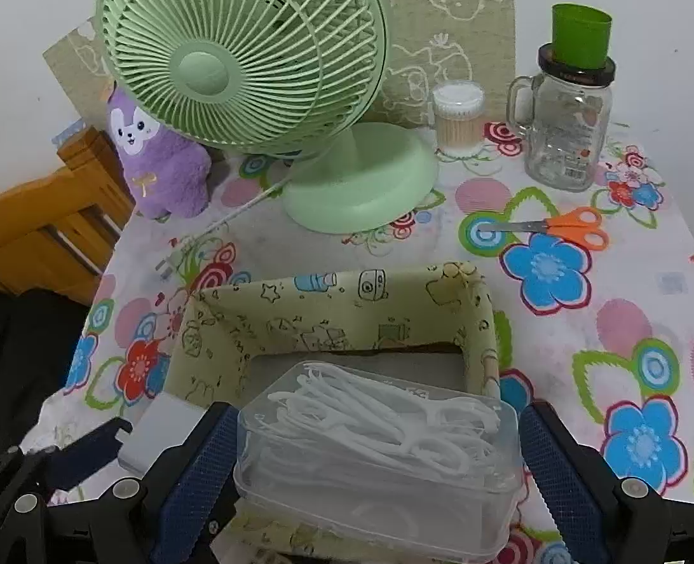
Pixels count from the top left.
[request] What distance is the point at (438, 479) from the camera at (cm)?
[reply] I'd say 9.8 centimeters.
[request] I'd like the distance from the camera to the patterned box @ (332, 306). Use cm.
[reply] The depth is 24.4 centimeters.
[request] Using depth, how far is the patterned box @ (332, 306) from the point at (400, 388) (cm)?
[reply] approx 12.3 centimeters
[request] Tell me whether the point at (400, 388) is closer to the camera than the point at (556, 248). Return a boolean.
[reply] True
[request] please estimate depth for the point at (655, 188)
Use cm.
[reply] Close to 32.3 centimeters.
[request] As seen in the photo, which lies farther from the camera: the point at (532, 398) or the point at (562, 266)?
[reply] The point at (562, 266) is further away.
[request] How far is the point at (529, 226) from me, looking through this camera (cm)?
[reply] Depth: 33.6 centimeters.
